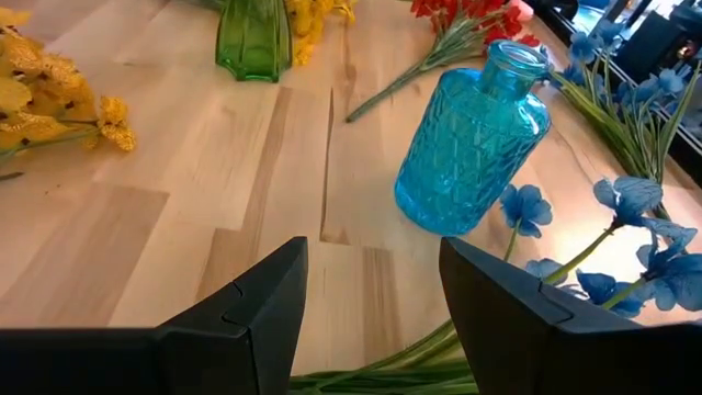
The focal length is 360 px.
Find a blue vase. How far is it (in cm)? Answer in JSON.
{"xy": [486, 122], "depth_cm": 17.3}
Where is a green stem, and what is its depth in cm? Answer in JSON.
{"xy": [512, 239], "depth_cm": 22.6}
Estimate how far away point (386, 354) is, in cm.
16.6
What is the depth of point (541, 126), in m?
0.175
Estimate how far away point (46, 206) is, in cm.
17.6
